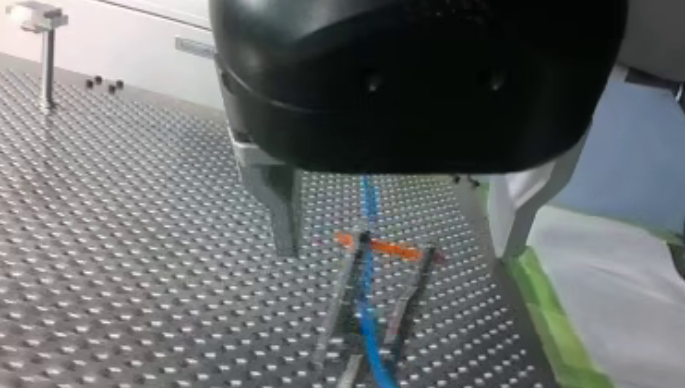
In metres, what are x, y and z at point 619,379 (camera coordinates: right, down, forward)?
(0.228, 0.153, 0.452)

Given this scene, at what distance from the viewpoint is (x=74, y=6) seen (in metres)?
1.311

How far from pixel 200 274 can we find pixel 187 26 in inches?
41.32

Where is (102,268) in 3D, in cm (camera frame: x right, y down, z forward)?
(-17.8, 5.6, 41.9)

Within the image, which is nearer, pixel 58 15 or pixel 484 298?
pixel 484 298

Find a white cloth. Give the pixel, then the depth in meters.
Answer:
(660, 303), 0.641 meters

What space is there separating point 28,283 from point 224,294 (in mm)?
130

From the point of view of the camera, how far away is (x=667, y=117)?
1.183 meters

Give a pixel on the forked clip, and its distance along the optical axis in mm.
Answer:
(344, 300), 208 mm

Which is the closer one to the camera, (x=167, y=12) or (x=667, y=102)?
(x=667, y=102)

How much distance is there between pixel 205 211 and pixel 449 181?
0.399m

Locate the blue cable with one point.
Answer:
(377, 359)

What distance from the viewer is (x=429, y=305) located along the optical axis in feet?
1.583

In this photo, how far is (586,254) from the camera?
0.707 meters

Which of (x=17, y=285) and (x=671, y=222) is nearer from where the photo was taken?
(x=17, y=285)

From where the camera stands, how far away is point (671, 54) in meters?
1.215

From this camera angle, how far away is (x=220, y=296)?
16.61 inches

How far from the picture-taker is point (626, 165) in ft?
3.393

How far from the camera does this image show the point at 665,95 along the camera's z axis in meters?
1.252

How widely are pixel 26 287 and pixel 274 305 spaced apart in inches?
6.57
